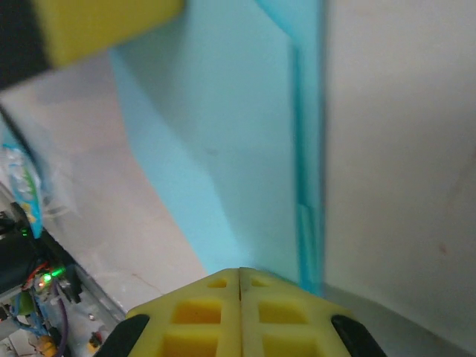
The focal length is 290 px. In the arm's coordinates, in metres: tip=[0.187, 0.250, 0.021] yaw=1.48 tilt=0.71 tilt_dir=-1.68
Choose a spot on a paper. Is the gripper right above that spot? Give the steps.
Paper: pixel (216, 149)
Spot straight below the gripper: (262, 263)
Offset right in the picture ~ -0.021 m
Offset up in the picture ~ 0.038 m
Picture right, in the arm's axes = (cos(yaw), sin(yaw)) = (cos(1.48), sin(1.48)) = (0.091, 0.996)
Picture up, in the arm's axes = (-sin(yaw), cos(yaw)) = (-0.996, 0.091)
Move = offset right * picture right + offset up * picture up = -0.021 * (0.091, 0.996) + 0.038 * (-0.996, 0.091) = (-0.040, -0.017) m
New position = tip + move = (0.187, 0.250) + (-0.040, -0.017) = (0.147, 0.233) m
Length of the move = sqrt((-0.040)**2 + (-0.017)**2) = 0.043 m
Lined up (within 0.02 m)? 0.043 >= 0.02, so no
